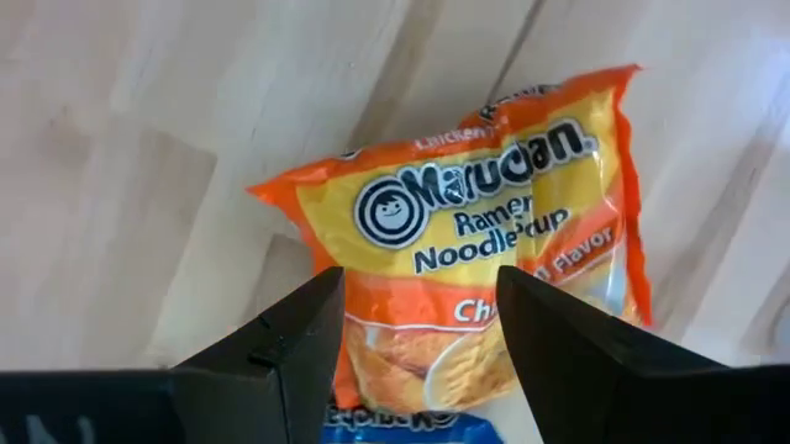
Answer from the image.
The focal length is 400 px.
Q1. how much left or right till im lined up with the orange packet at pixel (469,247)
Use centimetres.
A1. right 1.5 centimetres

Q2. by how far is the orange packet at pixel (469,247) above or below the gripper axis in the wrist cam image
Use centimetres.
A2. up 0.1 centimetres

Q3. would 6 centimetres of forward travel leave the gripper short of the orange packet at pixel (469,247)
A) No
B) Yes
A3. A

